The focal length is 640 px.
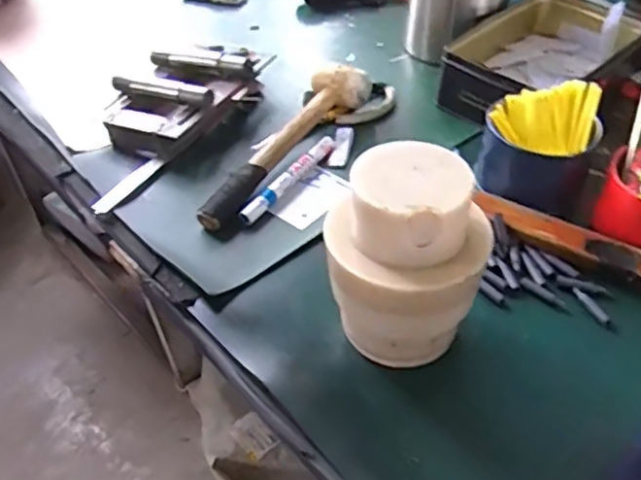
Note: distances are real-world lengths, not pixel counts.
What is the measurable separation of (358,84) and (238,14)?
0.38 metres

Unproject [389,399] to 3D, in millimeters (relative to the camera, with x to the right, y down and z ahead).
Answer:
(51, 119, 479)

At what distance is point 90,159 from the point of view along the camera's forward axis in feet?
2.33

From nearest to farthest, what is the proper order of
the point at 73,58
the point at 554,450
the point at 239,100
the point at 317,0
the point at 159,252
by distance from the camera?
1. the point at 554,450
2. the point at 159,252
3. the point at 239,100
4. the point at 317,0
5. the point at 73,58

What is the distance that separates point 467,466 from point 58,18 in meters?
0.99

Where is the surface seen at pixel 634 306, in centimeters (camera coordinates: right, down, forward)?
(25.5, 5.4, 53.7)

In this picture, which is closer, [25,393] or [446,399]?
[446,399]

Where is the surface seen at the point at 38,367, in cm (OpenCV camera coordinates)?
(-66.1, 29.9, 145.2)

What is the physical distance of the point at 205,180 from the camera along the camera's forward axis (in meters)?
0.68

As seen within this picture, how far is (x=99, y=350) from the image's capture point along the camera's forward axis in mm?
1486

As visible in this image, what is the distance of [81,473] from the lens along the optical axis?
4.070 ft

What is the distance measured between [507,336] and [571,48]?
0.47 metres

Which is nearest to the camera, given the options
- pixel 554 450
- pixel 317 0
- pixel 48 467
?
pixel 554 450

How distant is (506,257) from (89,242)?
131.4 centimetres

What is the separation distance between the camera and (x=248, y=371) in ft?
1.64

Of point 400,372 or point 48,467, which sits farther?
point 48,467

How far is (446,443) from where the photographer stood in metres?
0.46

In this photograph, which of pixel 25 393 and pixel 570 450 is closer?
pixel 570 450

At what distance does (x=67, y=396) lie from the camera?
1.38 meters

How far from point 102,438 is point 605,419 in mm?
1081

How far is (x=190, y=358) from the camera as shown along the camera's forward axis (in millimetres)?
1249

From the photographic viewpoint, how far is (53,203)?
1659 mm

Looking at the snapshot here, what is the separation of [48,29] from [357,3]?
0.53 m
